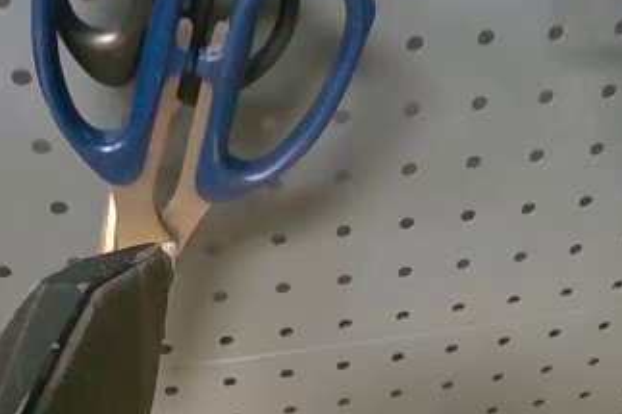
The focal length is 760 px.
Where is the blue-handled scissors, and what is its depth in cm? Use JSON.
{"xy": [126, 153], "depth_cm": 21.6}
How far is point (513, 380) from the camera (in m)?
0.36
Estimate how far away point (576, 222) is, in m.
0.31
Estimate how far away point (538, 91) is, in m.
0.27
